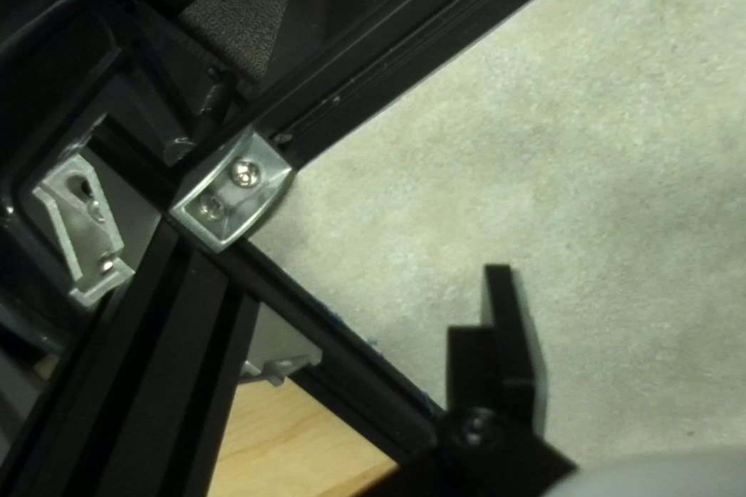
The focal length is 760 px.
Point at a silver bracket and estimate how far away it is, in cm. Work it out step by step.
Location: (233, 188)
Endpoints: (188, 229), (274, 149)
Size in the image = √((274 − 188)² + (229 − 149)²) = 117 px
Actual size ≈ 3.4 cm
Depth = focal length × actual size ÷ size in the image = 760 × 3.4 ÷ 117 = 22.1 cm
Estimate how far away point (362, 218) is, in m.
0.242
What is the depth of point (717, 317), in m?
0.269
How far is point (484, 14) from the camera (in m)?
0.203
